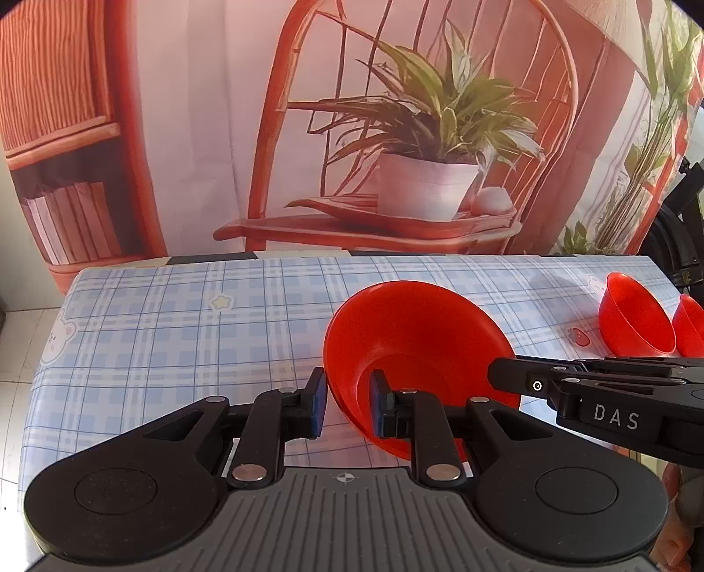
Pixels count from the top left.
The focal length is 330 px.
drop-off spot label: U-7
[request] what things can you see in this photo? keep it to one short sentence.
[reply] there are some red bowls on a covered table, black grippers, and a backdrop showing a chair, a potted plant and books.
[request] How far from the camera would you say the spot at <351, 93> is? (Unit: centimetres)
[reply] 26.2 cm
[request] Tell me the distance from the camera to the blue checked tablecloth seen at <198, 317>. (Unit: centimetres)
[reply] 21.9 cm
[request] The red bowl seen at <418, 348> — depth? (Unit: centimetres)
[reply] 19.9 cm
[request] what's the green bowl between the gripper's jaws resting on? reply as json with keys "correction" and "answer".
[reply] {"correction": "the bowl is red, not green", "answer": "a table with a cloth on it"}
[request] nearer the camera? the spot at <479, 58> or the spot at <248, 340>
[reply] the spot at <248, 340>
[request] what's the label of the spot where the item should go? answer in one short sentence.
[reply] it should go to the spot labelled U-7.
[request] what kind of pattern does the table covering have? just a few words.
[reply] a blue and white plaid
